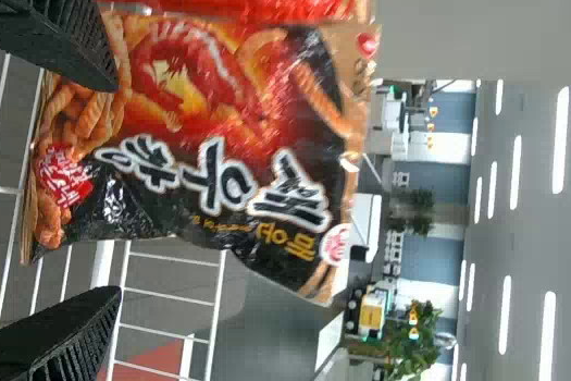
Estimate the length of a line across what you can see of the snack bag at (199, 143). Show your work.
Physical size ≈ 18.9 cm
Endpoints: (39, 121), (357, 165)
Size in the image = sqrt((357 - 39)^2 + (165 - 121)^2) = 321 px
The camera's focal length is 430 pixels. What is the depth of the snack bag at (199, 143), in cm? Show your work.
Depth = focal length * physical size / size in the image = 430 * 18.9 / 321 = 25.3 cm
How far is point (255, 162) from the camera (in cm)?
24.3
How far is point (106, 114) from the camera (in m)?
0.248
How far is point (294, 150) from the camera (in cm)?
24.4
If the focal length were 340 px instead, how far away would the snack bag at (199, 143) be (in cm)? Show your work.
Depth = focal length * physical size / size in the image = 340 * 18.9 / 321 = 20.0 cm
